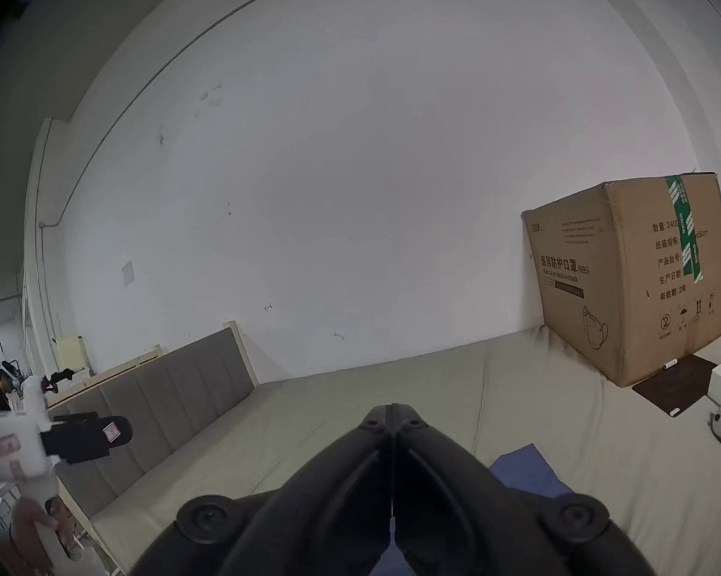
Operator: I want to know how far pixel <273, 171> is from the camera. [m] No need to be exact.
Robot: 1.21 m.
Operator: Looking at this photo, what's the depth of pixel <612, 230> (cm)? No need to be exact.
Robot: 39 cm.
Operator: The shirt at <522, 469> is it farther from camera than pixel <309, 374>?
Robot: Nope.
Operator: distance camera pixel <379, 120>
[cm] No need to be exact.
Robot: 104 cm.
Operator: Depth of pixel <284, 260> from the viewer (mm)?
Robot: 1259 mm.
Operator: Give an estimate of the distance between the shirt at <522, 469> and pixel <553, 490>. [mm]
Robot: 82 mm.
